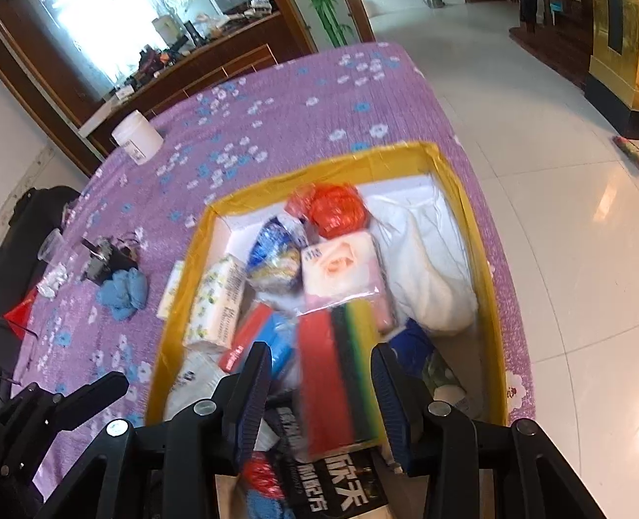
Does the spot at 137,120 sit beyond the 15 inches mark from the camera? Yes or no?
yes
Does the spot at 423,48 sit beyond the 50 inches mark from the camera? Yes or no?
yes
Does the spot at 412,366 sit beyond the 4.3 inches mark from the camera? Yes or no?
yes
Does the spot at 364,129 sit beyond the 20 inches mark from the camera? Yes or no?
no
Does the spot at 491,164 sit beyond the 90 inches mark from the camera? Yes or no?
no
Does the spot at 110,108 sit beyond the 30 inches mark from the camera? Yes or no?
yes
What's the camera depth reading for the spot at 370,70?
17.3 inches
